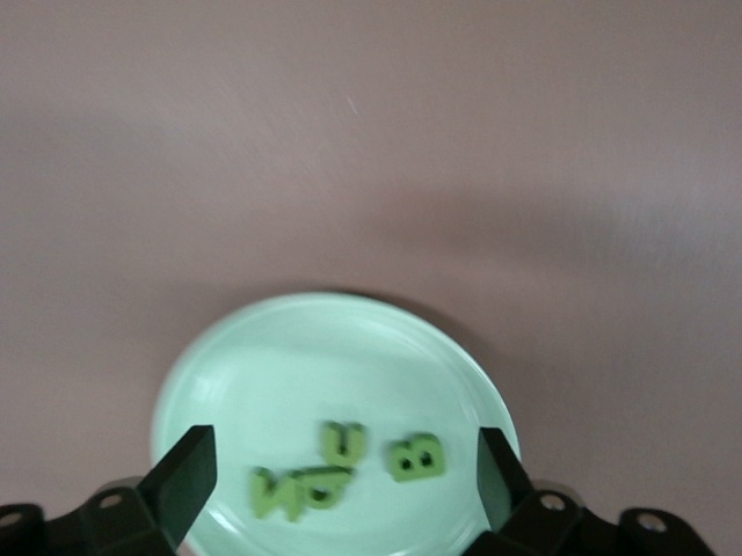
The green plate near (x=232, y=360) lies roughly 11 cm from the fingertips.
